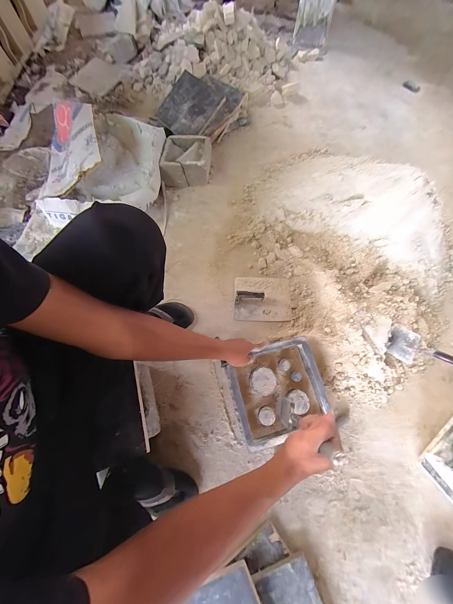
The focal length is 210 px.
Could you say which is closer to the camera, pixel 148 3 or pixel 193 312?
pixel 193 312

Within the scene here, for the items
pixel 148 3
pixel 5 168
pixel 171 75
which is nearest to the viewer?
pixel 5 168

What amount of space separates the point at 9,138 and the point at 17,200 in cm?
37.6

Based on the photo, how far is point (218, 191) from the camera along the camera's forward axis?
2.912ft

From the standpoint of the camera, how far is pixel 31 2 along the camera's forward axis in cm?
118.0

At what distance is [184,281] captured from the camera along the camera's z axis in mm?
767

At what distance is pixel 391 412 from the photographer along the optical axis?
640 millimetres

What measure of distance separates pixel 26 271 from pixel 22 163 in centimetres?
112.5

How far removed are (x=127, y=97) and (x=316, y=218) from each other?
116.0 cm

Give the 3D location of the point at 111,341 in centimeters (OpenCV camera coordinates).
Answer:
(-16.2, 5.6, 28.9)

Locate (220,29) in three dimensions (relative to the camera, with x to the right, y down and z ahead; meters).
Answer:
(-0.027, -1.247, 0.941)

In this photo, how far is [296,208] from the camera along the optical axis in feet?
2.59

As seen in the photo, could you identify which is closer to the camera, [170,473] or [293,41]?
[170,473]

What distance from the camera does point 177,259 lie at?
805 mm

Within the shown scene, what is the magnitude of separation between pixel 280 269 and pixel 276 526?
29.75 inches

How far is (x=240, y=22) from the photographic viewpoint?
3.174 ft

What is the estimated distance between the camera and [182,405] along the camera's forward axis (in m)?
0.64

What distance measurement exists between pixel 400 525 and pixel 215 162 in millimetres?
1418

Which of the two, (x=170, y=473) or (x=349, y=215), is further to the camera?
(x=349, y=215)

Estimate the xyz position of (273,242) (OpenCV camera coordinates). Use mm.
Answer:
(184, -229, 796)

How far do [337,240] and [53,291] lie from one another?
2.697ft

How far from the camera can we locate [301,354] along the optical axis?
1.960 feet

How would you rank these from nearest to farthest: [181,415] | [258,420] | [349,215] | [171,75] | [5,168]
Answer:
[258,420] < [181,415] < [349,215] < [5,168] < [171,75]
